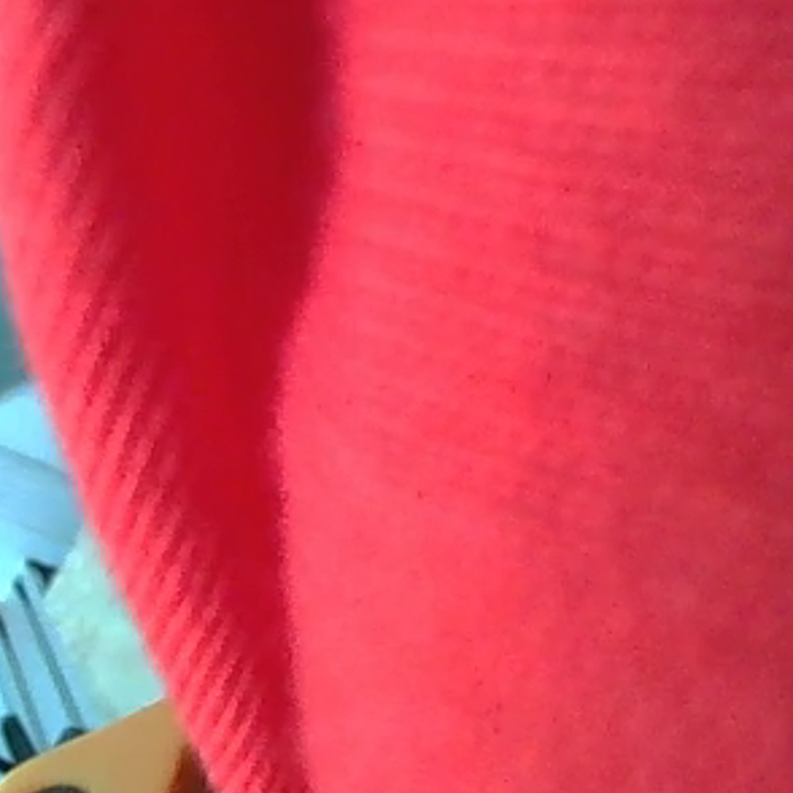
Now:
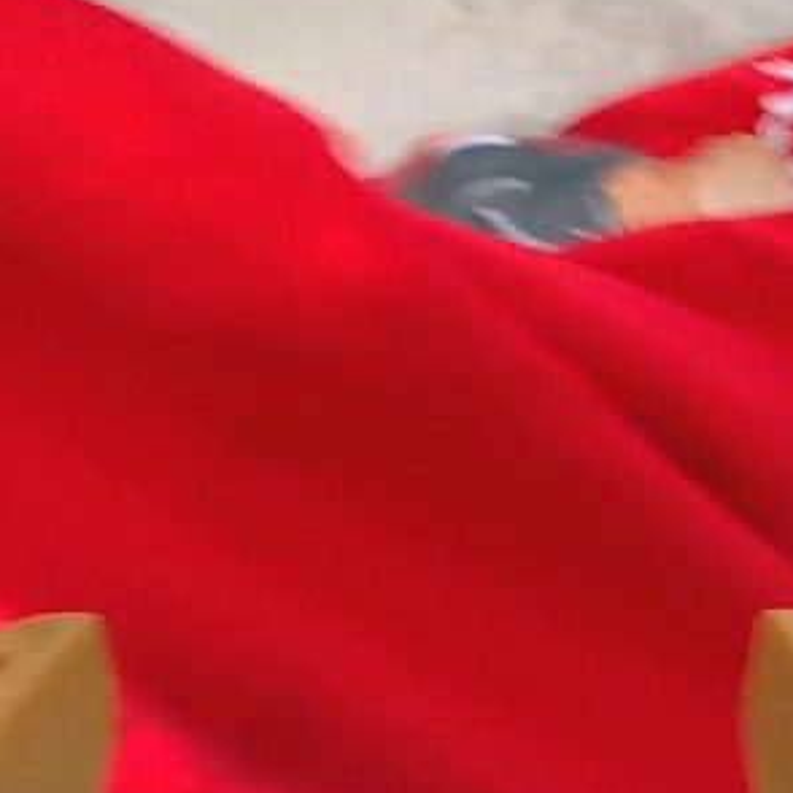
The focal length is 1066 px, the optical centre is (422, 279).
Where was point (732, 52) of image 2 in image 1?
out of view
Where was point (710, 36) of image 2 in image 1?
out of view
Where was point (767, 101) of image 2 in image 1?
out of view
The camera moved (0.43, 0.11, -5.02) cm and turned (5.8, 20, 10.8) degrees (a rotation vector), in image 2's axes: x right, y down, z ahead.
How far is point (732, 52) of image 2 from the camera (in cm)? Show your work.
Same point in image 1: out of view, so can't triangulate
Depth: about 40.8 cm
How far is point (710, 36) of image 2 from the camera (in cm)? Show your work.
Same point in image 1: out of view, so can't triangulate
Depth: about 41.7 cm
